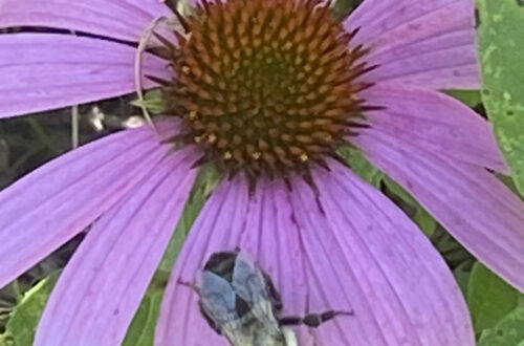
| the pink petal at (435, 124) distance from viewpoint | 0.254 m |
